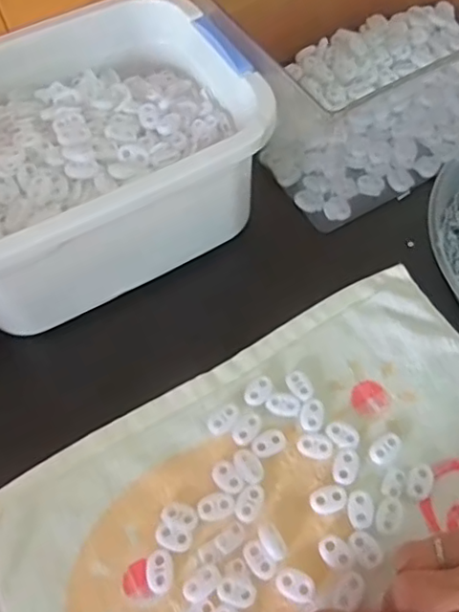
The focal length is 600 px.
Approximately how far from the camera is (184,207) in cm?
41.6

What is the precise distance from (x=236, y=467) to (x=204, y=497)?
0.026 meters

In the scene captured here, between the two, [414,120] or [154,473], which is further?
[414,120]

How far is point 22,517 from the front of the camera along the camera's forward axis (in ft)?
1.264

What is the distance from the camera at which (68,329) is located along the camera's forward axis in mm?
487

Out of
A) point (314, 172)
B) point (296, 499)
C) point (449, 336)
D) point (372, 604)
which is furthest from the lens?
point (314, 172)

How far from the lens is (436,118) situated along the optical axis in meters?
0.516

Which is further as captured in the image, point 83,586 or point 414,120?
point 414,120

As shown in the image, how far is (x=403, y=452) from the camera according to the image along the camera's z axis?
1.245ft

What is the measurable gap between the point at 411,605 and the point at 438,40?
489 mm

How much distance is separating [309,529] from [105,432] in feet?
0.468

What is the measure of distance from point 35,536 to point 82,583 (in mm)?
41

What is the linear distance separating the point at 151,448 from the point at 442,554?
0.604ft

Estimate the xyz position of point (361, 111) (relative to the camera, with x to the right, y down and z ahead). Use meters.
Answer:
(0.119, -0.175, 0.526)

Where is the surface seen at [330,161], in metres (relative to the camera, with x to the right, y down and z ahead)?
(0.086, -0.124, 0.503)

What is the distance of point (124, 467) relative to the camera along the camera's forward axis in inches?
15.51

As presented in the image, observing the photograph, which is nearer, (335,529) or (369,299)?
(335,529)

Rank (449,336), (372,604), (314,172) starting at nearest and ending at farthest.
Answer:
(372,604) → (449,336) → (314,172)

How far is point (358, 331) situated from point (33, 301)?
226mm

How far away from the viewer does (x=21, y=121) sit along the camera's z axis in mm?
431

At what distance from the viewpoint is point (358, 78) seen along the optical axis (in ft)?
1.752

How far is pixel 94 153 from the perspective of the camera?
414 millimetres

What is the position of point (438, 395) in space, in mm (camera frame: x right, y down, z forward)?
(140, 59, 402)
